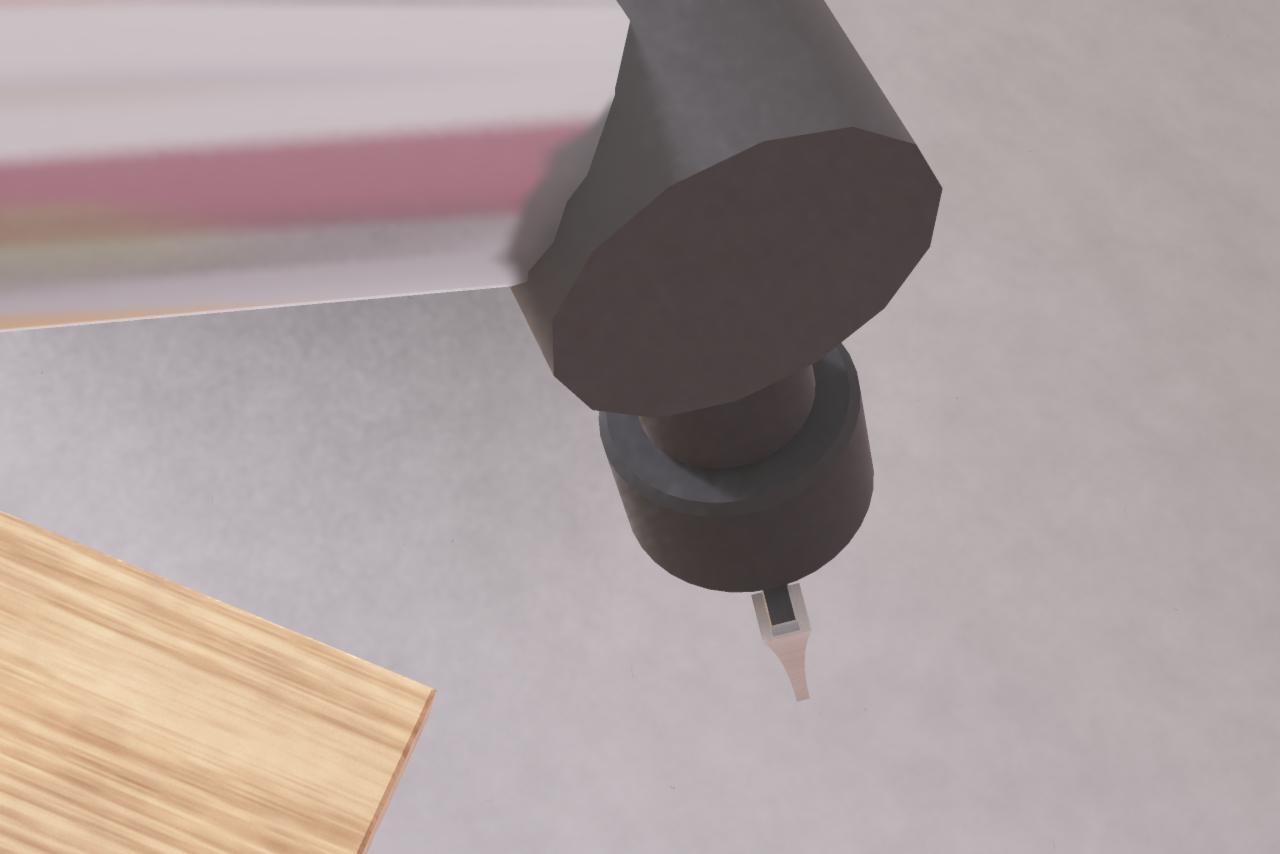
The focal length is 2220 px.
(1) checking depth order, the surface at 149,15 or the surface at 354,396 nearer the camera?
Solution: The surface at 149,15 is closest.
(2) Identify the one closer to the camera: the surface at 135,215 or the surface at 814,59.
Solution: It's the surface at 135,215.
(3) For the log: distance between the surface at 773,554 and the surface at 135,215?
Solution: Best guess: 26.9 centimeters.
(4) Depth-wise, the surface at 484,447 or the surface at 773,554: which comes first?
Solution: That's the surface at 773,554.
